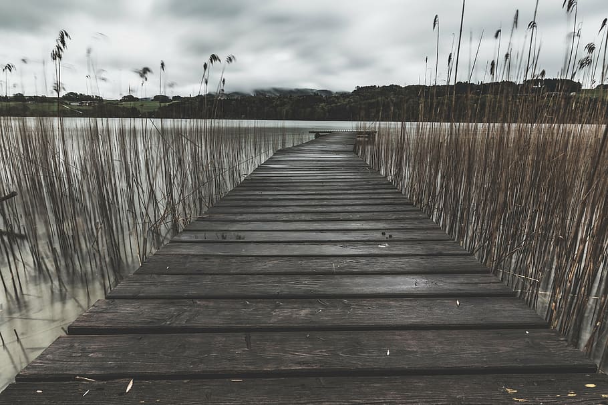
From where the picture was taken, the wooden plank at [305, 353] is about 84.6 cm away.
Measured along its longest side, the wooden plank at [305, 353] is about 120.0 cm.
